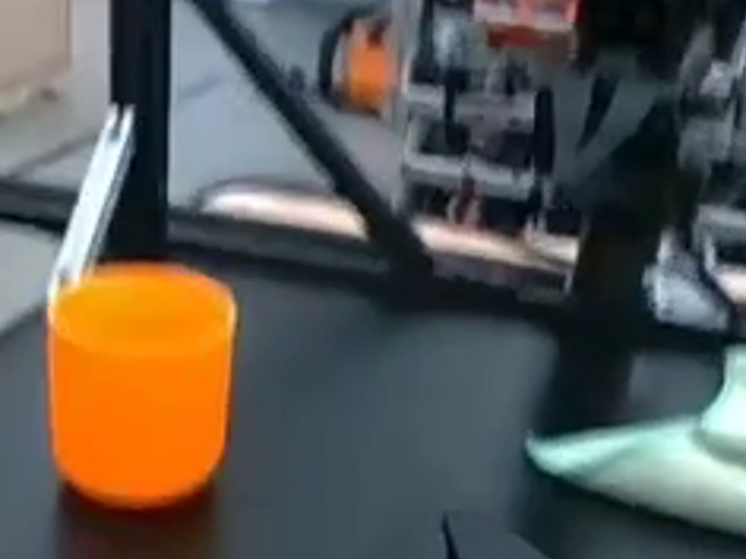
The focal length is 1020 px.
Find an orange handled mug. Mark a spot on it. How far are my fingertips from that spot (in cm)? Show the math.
Where the fingertips would meet: at (439, 549), depth ≈ 10.9 cm
Orange handled mug: at (146, 317), depth ≈ 51.3 cm
Forward = object depth - fingertip depth = 51.3 - 10.9 = 40.4 cm
Right of the fingertips ≈ -10.7 cm
Down from the fingertips ≈ -4.7 cm
Distance = sqrt(forward^2 + right^2 + down^2) = sqrt(40.4^2 + (-10.7)^2 + (-4.7)^2) = 42.1 cm
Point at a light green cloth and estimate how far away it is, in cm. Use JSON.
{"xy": [728, 465], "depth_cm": 53.8}
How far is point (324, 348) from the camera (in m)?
0.665
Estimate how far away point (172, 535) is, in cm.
47.2
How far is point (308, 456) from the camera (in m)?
0.545
